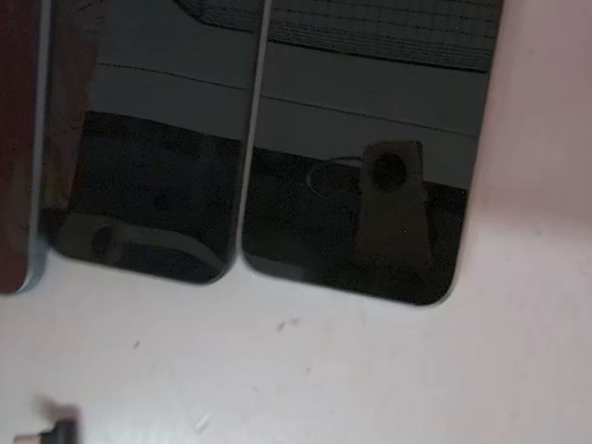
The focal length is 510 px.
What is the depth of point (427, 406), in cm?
17.1
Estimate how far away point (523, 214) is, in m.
0.163
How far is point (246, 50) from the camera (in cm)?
16.9
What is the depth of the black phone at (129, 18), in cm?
17.9
